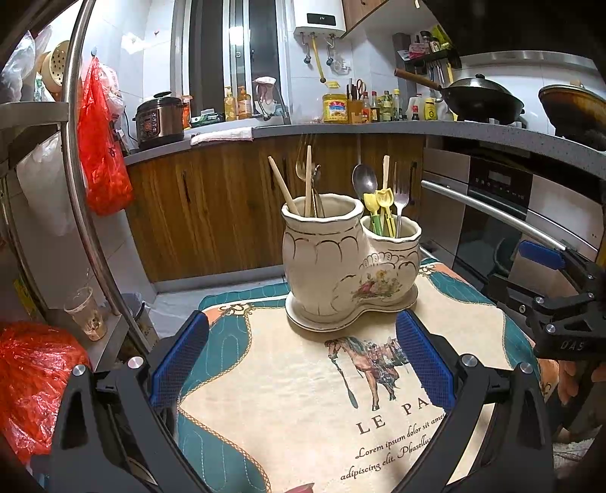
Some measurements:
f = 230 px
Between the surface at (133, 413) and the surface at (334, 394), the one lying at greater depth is the surface at (334, 394).
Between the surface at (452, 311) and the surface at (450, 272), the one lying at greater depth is the surface at (450, 272).
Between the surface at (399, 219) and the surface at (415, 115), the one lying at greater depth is the surface at (415, 115).
